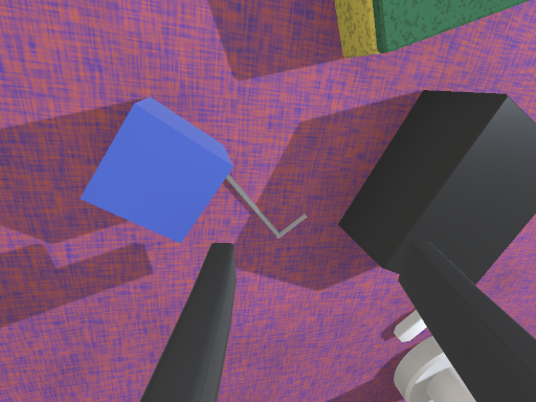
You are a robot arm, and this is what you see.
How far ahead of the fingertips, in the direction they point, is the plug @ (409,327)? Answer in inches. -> 3.0
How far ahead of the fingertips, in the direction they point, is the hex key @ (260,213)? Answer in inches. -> 2.2
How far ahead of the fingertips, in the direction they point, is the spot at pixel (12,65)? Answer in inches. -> 1.5
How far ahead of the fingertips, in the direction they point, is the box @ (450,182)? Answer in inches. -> 1.2
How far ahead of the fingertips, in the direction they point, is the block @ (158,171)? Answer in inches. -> 0.4
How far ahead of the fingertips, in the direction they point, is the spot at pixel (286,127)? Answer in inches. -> 2.6
